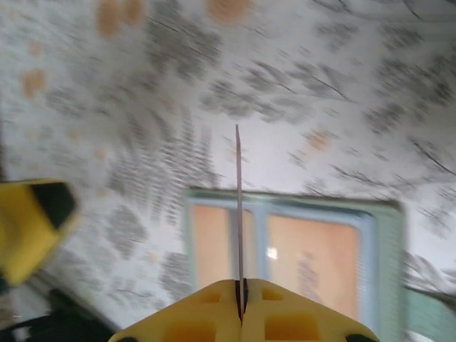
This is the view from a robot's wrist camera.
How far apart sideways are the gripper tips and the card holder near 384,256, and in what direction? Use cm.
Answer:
right by 7
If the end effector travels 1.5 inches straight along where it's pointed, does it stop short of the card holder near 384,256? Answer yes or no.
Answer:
yes
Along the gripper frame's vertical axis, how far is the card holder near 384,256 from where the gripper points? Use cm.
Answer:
down by 4
